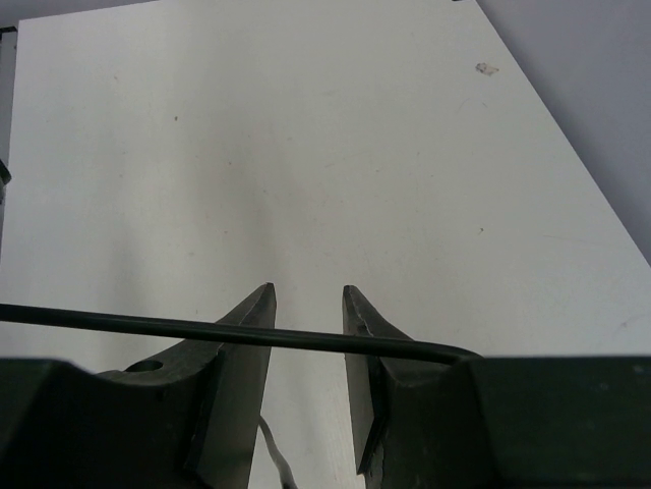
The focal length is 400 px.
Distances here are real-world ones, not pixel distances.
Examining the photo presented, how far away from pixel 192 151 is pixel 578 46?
0.495 meters

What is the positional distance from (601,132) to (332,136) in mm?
330

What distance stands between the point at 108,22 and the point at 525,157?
63.5 centimetres

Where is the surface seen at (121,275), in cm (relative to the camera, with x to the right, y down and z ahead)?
(-22.1, 2.7, 42.8)

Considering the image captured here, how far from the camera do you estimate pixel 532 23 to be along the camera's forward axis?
54.6 centimetres

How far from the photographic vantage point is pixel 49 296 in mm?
417

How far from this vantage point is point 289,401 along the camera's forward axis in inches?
14.87

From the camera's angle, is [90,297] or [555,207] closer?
[90,297]

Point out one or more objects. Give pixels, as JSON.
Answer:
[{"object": "cord", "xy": [123, 321]}]

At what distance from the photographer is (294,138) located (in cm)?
51.1

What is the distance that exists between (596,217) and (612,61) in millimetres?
176

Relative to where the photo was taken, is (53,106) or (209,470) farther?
(53,106)

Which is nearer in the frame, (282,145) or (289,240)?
(289,240)

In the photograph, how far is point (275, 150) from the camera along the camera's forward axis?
50.3 cm

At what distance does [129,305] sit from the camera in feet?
1.361

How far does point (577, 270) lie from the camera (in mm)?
439

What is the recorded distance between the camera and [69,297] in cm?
41.7

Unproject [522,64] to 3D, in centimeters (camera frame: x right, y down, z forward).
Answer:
(28.9, -27.3, 58.1)
